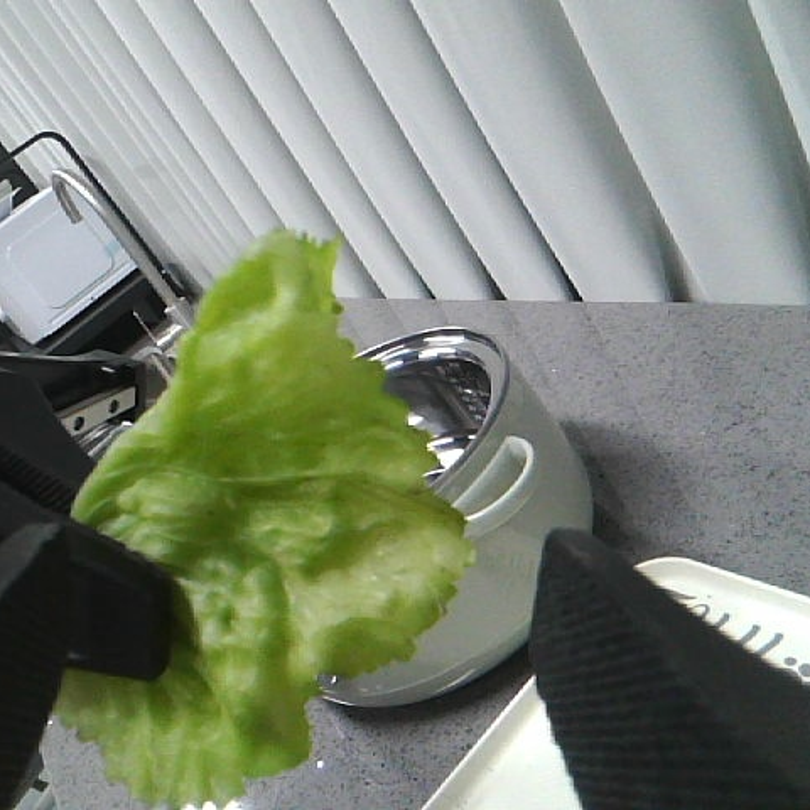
Query: How far does the arm still need to advance before the fingertips are even with the plate at (513, 768)? Answer in cm. Digits only.
Result: 23.4
Query: Quick one: is the plate at (513, 768) leftward of the tool tip? (yes/no)
Result: no
